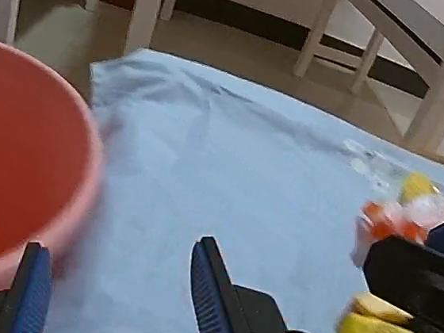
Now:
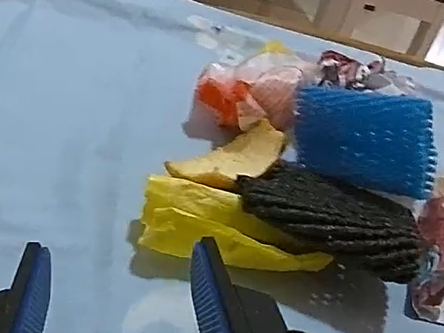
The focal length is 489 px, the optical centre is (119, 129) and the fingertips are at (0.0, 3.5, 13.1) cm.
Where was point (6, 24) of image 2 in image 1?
[185, 132]
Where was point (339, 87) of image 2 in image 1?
out of view
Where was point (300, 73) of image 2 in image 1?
out of view
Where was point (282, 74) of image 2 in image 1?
out of view
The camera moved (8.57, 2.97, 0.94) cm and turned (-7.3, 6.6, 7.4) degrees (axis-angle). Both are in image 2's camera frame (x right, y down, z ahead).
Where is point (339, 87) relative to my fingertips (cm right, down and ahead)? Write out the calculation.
Same point in image 1: out of view, so can't triangulate
Depth ≈ 28.2 cm
Right of the camera ≈ 13.7 cm
Down from the camera ≈ -2.6 cm
Offset = (right, down, depth) - fingertips = (13.7, -2.6, 28.2) - (0.0, 3.5, 13.1) = (13.7, -6.1, 15.1) cm
Between the fingers? no
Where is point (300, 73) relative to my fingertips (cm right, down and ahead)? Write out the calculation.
Same point in image 1: out of view, so can't triangulate
Depth ≈ 28.1 cm
Right of the camera ≈ 11.0 cm
Down from the camera ≈ -3.4 cm
Offset = (right, down, depth) - fingertips = (11.0, -3.4, 28.1) - (0.0, 3.5, 13.1) = (11.0, -6.9, 15.0) cm
Between the fingers? no
